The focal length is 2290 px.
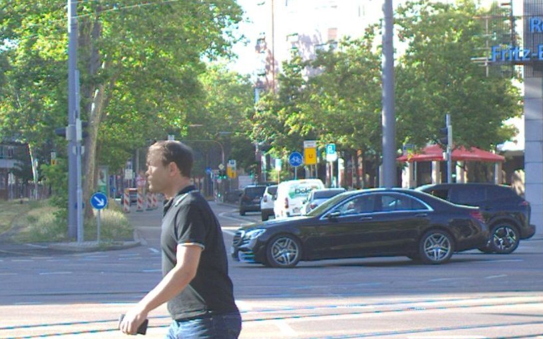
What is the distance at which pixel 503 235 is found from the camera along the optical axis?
45.1 meters

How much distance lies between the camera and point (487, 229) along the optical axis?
45.2 meters

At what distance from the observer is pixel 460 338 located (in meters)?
23.0

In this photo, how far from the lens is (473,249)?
1773 inches

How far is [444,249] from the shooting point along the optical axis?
4498cm

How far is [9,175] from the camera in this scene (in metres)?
79.6
